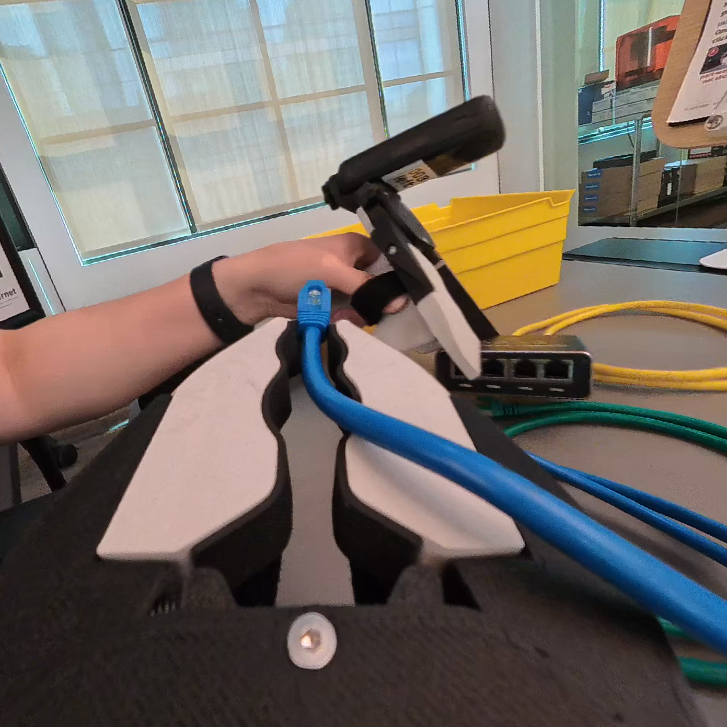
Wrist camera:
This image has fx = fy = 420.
how about the spot at (445, 565), is it farther than 10 cm from the camera
Write 1 for yes and 0 for no. 0
Can you measure the spot at (236, 318) to the spot at (277, 256)? 5.9 cm
How far is the spot at (572, 77) from where the picture was taken? 314.0 cm
What is the depth value of the spot at (277, 256)? 29.6 cm
